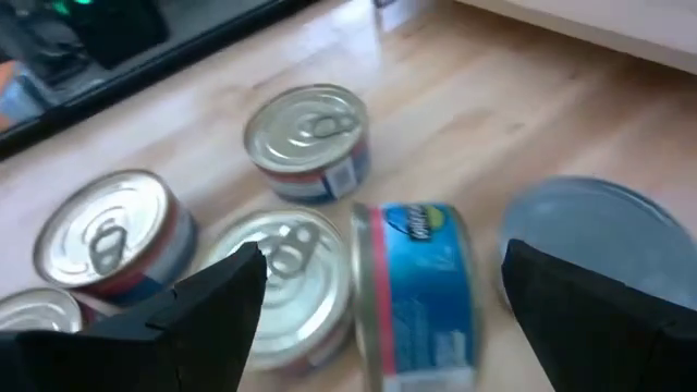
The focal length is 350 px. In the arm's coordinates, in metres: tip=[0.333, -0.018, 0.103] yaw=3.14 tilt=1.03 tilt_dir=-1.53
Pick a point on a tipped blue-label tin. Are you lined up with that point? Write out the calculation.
Tipped blue-label tin: at (419, 285)
Going straight down, the gripper lands at: (384, 298)
Offset right in the image ≈ 0.013 m
Offset up in the image ≈ 0.004 m
Image right, in the arm's axes = (cos(yaw), sin(yaw)) = (cos(3.14), sin(3.14)) = (-1.000, 0.002)
Image up, in the arm's axes = (-sin(yaw), cos(yaw)) = (-0.002, -1.000)
Move = offset right * image right + offset up * image up = 0.013 * (-1.000, 0.002) + 0.004 * (-0.002, -1.000) = (-0.013, -0.004) m
New position = tip + move = (0.333, -0.018) + (-0.013, -0.004) = (0.320, -0.022) m
Distance to move = sqrt((-0.013)^2 + (-0.004)^2) = 0.014 m
Lined up (within 0.02 m)? 0.014 < 0.02, so yes
